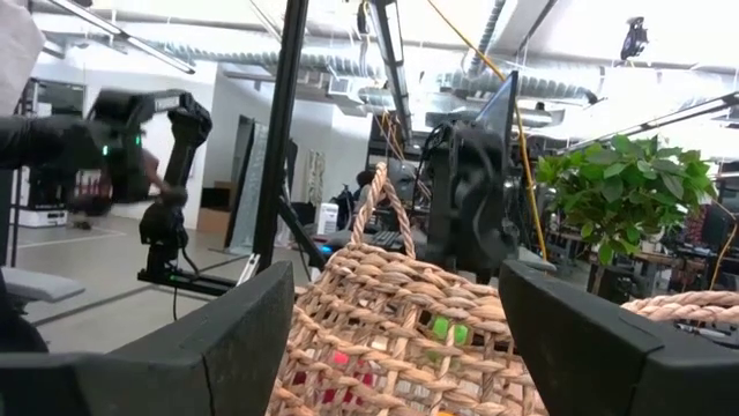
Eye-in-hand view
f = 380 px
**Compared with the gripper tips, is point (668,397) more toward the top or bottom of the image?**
bottom

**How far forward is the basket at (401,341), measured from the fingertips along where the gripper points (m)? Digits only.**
0.079

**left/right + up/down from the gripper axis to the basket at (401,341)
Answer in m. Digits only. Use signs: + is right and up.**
[0.009, -0.089]

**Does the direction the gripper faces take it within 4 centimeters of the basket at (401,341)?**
nope

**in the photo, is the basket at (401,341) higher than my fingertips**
nope

